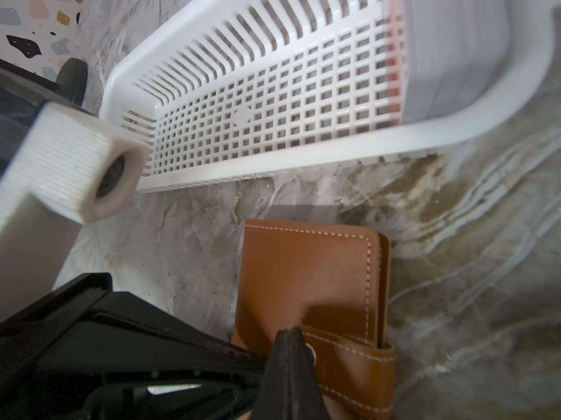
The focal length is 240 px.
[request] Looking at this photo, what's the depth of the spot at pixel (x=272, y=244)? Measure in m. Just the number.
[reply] 0.118
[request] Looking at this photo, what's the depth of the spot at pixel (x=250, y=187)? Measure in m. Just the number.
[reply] 0.155
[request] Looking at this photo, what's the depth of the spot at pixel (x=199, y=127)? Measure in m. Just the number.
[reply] 0.190
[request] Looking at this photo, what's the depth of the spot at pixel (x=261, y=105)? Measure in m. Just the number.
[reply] 0.158
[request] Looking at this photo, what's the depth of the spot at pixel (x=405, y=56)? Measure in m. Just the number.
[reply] 0.056
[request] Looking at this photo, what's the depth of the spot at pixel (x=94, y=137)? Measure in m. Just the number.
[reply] 0.073
